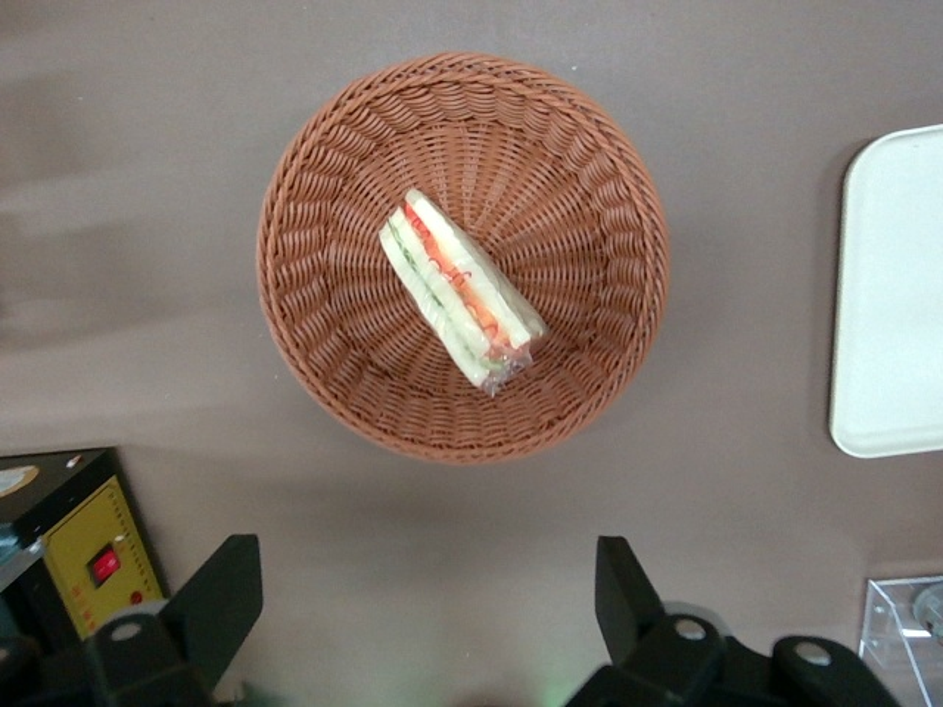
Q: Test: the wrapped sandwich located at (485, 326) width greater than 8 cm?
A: no
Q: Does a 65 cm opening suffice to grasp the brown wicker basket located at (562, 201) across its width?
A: yes
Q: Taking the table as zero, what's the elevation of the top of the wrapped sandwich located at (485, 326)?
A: about 13.1 cm
